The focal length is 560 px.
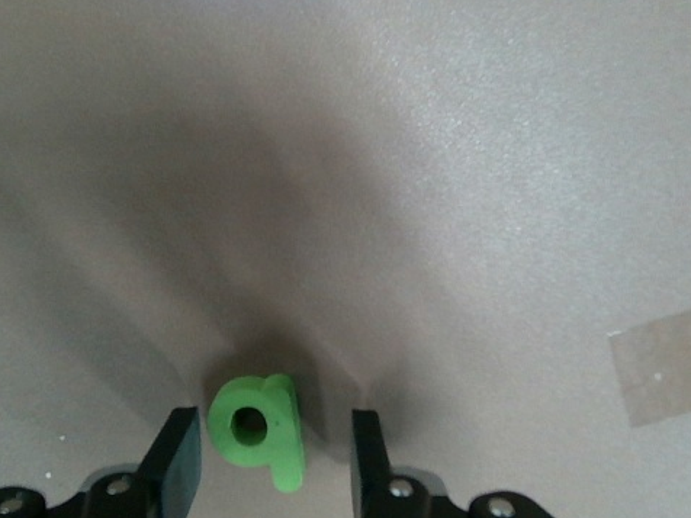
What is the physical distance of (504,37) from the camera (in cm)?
14.0

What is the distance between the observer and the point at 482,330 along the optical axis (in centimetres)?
15.8

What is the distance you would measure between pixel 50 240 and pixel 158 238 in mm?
31

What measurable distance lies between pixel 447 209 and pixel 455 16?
0.049 metres

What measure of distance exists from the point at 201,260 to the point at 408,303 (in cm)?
5.8

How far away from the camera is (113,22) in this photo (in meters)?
0.137

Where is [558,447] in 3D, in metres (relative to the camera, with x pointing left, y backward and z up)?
(-0.061, -0.167, -0.054)

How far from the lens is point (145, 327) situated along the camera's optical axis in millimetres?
156

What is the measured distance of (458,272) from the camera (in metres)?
0.154

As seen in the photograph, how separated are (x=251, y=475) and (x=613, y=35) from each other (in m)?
0.156

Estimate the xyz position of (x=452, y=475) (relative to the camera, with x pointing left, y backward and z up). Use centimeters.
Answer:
(-3.1, -16.9, -6.3)

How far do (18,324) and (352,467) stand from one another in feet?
0.336

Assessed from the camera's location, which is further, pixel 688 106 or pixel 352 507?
pixel 352 507

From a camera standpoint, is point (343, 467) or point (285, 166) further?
point (343, 467)

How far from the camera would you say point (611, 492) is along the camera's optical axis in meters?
0.171

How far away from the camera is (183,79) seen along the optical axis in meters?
0.141

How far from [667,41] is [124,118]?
13.9 cm

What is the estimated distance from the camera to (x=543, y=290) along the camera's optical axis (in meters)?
0.156

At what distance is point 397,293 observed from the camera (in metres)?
0.155

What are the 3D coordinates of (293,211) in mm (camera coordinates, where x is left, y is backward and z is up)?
(14, -150, 13)
